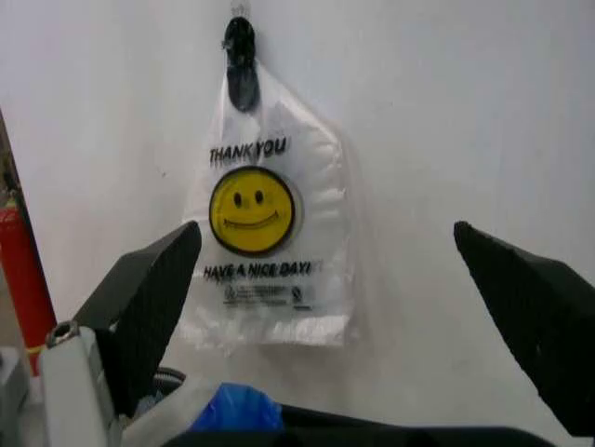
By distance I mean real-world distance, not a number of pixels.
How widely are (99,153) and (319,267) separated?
1.889 feet

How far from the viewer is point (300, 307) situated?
52.8cm

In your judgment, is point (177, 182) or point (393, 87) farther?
point (177, 182)

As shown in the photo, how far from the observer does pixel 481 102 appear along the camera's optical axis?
1.371ft

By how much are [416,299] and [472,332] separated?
0.09 m

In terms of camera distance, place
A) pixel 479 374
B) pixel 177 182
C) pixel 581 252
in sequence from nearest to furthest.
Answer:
pixel 581 252
pixel 479 374
pixel 177 182

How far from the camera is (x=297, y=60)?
499mm

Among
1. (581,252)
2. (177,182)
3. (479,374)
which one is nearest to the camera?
(581,252)

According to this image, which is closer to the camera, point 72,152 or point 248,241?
point 248,241

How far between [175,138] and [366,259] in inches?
16.74

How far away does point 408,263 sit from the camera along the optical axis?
1.623ft

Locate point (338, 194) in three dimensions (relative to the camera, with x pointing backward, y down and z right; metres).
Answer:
(-0.489, -0.039, 0.071)

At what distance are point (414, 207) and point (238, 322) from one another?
343mm

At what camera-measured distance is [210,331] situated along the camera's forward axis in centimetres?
57.2

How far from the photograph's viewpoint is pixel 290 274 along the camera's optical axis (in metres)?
0.53

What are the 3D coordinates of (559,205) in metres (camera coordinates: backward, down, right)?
(-0.408, -0.022, 0.362)

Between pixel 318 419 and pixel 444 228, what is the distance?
14.81 inches

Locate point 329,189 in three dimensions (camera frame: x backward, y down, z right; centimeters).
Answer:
(-49.3, -4.5, 5.6)

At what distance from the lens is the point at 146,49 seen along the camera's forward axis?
0.61 meters

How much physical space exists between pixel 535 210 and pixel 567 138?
0.08 meters

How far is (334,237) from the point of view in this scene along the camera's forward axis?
500mm

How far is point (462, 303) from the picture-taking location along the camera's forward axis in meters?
0.48

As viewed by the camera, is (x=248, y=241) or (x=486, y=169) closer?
(x=486, y=169)
